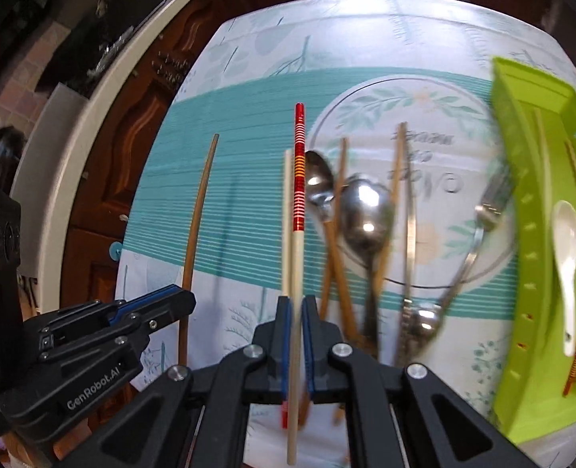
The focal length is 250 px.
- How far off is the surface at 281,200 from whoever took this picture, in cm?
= 20.2
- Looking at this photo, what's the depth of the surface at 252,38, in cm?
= 29.0
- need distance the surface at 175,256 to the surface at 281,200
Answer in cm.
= 13.0
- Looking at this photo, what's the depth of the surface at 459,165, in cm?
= 15.3
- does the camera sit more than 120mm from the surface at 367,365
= No.
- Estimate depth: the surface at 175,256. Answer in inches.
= 9.4
